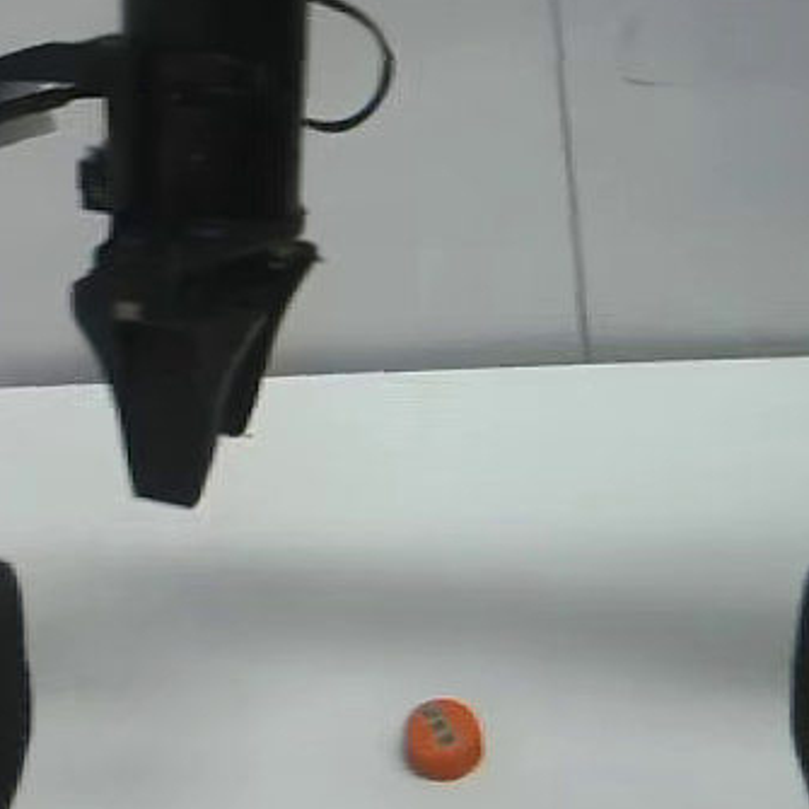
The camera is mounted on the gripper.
- Not the length, the width: how wide is the cap seen at <438, 737>? Tell me briefly.
- Looks like 31 mm.
- Can you tell how far the cap seen at <438, 737> is from the camera? Tell me briefly.
- I'd estimate 461 mm.
